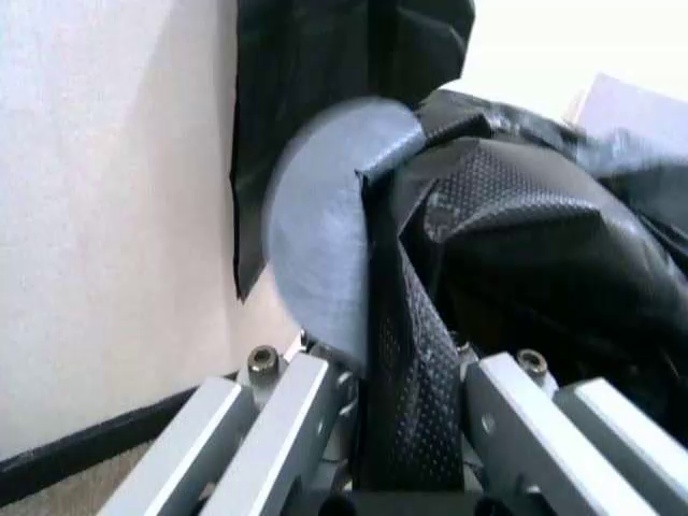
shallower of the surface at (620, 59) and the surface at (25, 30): The surface at (25, 30).
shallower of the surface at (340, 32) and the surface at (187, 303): The surface at (340, 32).
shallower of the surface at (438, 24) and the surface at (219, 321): The surface at (438, 24).
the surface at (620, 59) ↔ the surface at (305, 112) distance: 78.8 centimetres.
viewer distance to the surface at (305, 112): 36.6 centimetres.
